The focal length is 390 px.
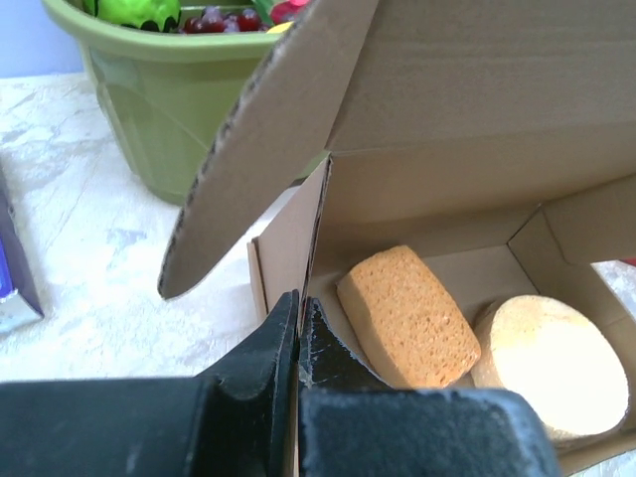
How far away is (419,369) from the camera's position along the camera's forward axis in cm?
25.9

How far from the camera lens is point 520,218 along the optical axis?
335 mm

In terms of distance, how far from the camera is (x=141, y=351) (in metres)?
0.272

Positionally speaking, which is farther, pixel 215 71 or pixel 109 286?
pixel 109 286

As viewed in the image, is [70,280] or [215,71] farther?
[70,280]

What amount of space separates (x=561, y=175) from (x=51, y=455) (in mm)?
269

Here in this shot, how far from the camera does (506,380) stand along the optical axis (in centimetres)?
25.7

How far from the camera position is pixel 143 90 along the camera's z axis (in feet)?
0.774

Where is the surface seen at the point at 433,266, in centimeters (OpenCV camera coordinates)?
(10.0, 2.3, 35.4)

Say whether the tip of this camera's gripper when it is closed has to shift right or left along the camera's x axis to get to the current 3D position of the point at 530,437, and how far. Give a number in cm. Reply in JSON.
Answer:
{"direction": "right", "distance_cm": 2.5}

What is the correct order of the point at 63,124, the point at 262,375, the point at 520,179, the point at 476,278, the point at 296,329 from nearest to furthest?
1. the point at 262,375
2. the point at 296,329
3. the point at 520,179
4. the point at 476,278
5. the point at 63,124

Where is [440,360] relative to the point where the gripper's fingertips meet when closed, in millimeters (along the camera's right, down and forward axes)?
(88, 57, 117)

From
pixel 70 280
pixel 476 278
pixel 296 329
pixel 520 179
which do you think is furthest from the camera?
pixel 476 278

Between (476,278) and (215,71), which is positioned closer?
(215,71)

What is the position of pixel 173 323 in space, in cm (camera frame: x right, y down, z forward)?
(-11.2, 6.1, 28.7)

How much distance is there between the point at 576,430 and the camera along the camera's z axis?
0.795ft

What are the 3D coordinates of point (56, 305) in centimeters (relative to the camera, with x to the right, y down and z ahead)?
(-19.6, 4.7, 28.0)

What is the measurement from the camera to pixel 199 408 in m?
0.034

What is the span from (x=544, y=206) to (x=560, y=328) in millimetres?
101

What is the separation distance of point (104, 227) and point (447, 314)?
286 millimetres

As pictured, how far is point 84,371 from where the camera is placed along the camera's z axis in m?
0.258

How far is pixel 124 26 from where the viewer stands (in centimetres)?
33.4

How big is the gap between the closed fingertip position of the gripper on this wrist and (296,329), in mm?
37

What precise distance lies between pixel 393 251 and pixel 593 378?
6.47 inches

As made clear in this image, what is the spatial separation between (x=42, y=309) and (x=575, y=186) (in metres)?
0.390

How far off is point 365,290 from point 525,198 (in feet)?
0.441

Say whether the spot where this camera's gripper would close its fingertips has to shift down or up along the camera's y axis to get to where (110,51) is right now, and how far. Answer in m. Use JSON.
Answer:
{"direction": "up", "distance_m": 0.127}
